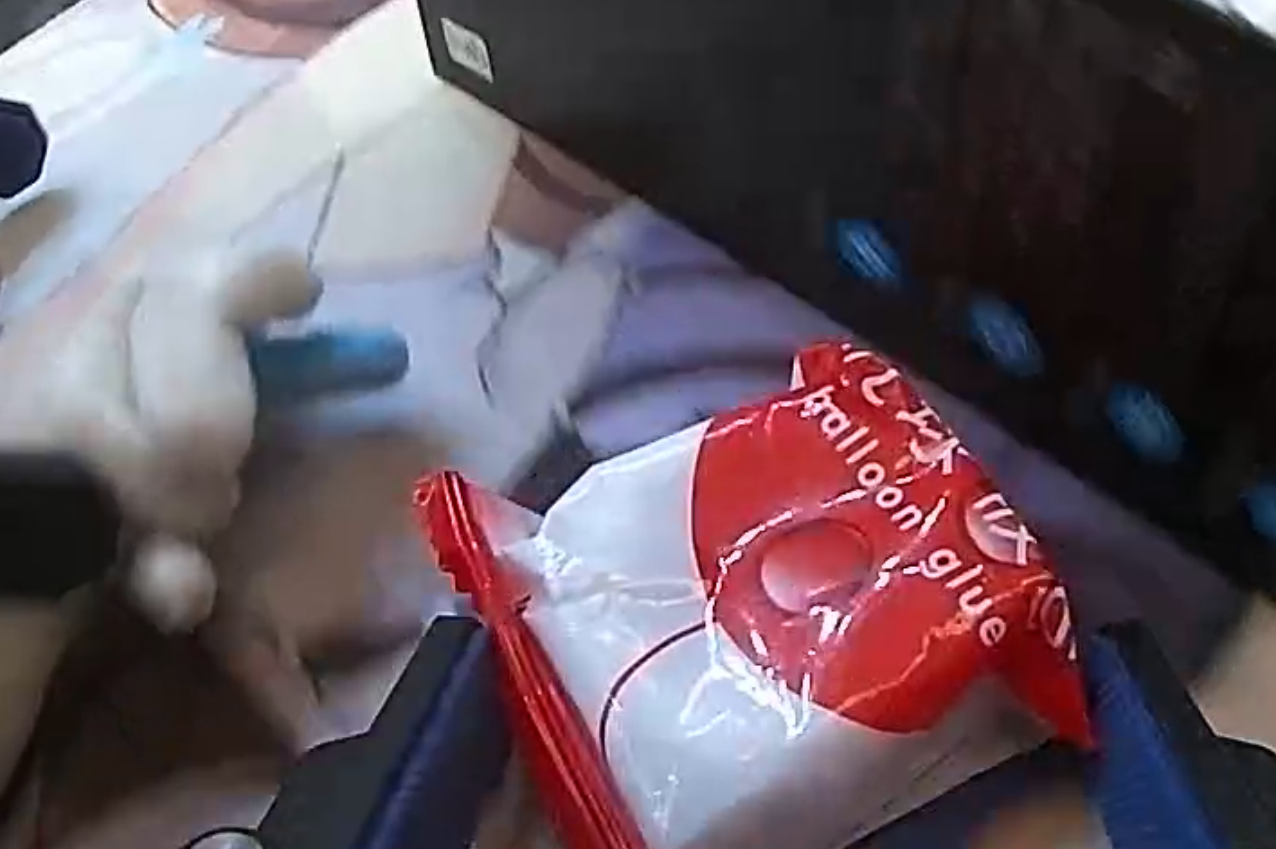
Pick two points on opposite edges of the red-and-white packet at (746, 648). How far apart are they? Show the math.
Real span ≈ 5.6 cm
Edges: (522, 746), (1025, 527)
Span in pixels = √((1025 − 522)² + (746 − 527)²) = 549 px
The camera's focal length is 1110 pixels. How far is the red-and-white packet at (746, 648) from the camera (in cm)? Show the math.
Depth = focal length × real span ÷ span in pixels = 1110 × 5.6 ÷ 549 = 11.3 cm
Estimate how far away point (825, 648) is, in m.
0.10
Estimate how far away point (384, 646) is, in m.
0.13
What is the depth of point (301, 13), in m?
0.21
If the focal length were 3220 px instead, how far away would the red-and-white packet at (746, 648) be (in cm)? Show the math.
Depth = focal length × real span ÷ span in pixels = 3220 × 5.6 ÷ 549 = 32.8 cm
